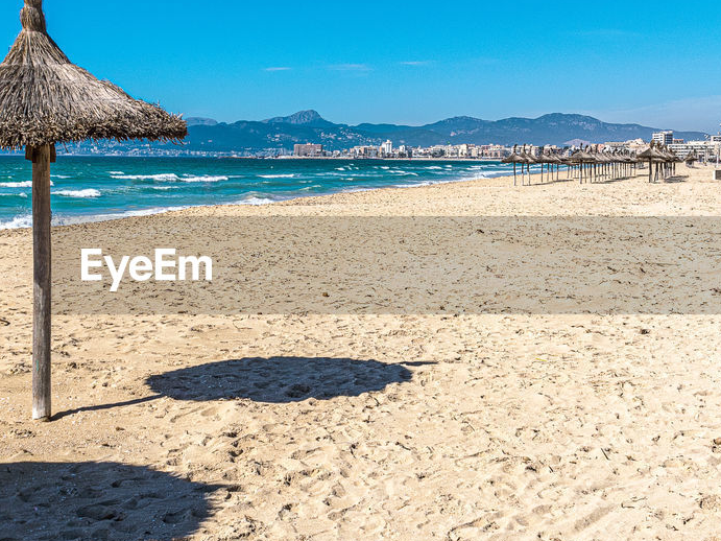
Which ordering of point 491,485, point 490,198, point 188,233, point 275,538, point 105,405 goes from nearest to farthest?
point 275,538 < point 491,485 < point 105,405 < point 188,233 < point 490,198

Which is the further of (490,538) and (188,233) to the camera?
(188,233)

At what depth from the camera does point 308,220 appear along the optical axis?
2053cm

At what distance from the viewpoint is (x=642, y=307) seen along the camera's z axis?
8.98 m

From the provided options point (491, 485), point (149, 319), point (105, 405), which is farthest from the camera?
point (149, 319)

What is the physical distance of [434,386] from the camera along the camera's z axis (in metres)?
5.98

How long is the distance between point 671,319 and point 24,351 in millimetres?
6360

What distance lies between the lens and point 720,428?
514 cm

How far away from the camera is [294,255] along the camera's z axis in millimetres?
13424

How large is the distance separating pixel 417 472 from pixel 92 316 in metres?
4.95

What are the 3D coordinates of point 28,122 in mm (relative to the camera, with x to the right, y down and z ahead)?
(-1885, -843, 4171)

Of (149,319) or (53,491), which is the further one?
(149,319)

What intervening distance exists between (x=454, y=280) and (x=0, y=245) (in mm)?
8968

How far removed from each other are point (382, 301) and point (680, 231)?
9489 mm

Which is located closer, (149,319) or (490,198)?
(149,319)

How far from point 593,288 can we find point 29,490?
7.75m

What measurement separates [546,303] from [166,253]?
7.42 metres

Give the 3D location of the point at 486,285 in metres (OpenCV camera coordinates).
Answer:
(1.61, 0.20, 10.41)

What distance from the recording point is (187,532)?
363 centimetres

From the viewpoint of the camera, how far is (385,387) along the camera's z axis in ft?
19.4

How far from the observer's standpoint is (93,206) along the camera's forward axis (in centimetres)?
3015

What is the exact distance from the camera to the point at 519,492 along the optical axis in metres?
4.19

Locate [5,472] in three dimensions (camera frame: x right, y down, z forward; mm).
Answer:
(-2007, 1149, 4148)
